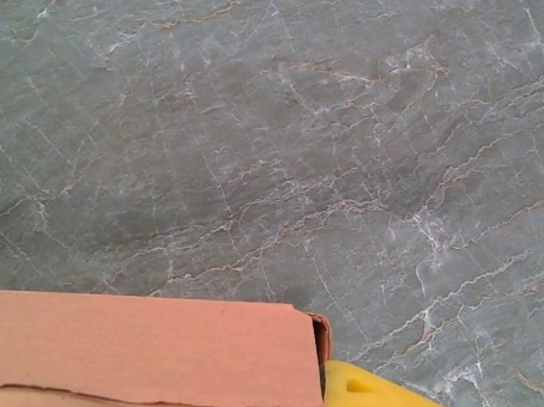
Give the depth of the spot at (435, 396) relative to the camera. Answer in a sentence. The depth of the spot at (435, 396) is 19.6 centimeters.
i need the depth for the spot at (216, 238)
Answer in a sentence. The spot at (216, 238) lies at roughly 21.4 centimeters from the camera.
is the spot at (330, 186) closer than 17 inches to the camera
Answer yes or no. yes
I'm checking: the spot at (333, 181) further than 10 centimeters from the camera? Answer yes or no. yes
